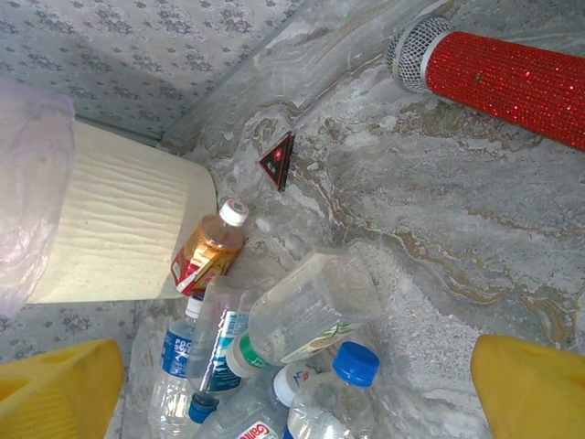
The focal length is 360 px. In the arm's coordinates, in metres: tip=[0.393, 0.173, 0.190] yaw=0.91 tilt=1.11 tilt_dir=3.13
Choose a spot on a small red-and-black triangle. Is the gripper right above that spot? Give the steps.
Small red-and-black triangle: pixel (277, 161)
Going straight down, the gripper lands at: (535, 348)
Offset right in the picture ≈ -0.210 m
Offset up in the picture ≈ 0.203 m
Picture right, in the arm's axes = (cos(yaw), sin(yaw)) = (cos(0.91), sin(0.91)) = (0.614, 0.790)
Picture up, in the arm's axes = (-sin(yaw), cos(yaw)) = (-0.790, 0.614)
Move = offset right × picture right + offset up × picture up = -0.210 × (0.614, 0.790) + 0.203 × (-0.790, 0.614) = (-0.289, -0.041) m
Target = tip + move = (0.393, 0.173) + (-0.289, -0.041) = (0.104, 0.132) m
Length of the move = √((-0.289)² + (-0.041)²) = 0.292 m
Lined up (within 0.02 m)? 0.292 ≥ 0.02, so no
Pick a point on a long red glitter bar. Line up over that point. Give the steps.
Long red glitter bar: pixel (512, 78)
Going straight down, the gripper lands at: (535, 348)
Offset right in the picture ≈ 0.035 m (measured parallel to the ground, though from here the point appears left of the landing spot)
Offset up in the picture ≈ 0.136 m
Picture right, in the arm's axes = (cos(yaw), sin(yaw)) = (cos(0.91), sin(0.91)) = (0.614, 0.790)
Picture up, in the arm's axes = (-sin(yaw), cos(yaw)) = (-0.790, 0.614)
Move = offset right × picture right + offset up × picture up = 0.035 × (0.614, 0.790) + 0.136 × (-0.790, 0.614) = (-0.086, 0.111) m
Target = tip + move = (0.393, 0.173) + (-0.086, 0.111) = (0.307, 0.284) m
Length of the move = √((-0.086)² + 0.111²) = 0.140 m
Lined up already (within 0.02 m)? 0.140 ≥ 0.02, so no
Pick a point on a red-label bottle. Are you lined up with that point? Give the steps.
Red-label bottle: pixel (209, 254)
Going straight down, the gripper lands at: (535, 348)
Offset right in the picture ≈ -0.294 m
Offset up in the picture ≈ 0.107 m
Picture right, in the arm's axes = (cos(yaw), sin(yaw)) = (cos(0.91), sin(0.91)) = (0.614, 0.790)
Picture up, in the arm's axes = (-sin(yaw), cos(yaw)) = (-0.790, 0.614)
Move = offset right × picture right + offset up × picture up = -0.294 × (0.614, 0.790) + 0.107 × (-0.790, 0.614) = (-0.265, -0.167) m
Target = tip + move = (0.393, 0.173) + (-0.265, -0.167) = (0.128, 0.006) m
Length of the move = √((-0.265)² + (-0.167)²) = 0.313 m
Lined up (within 0.02 m)? 0.313 ≥ 0.02, so no
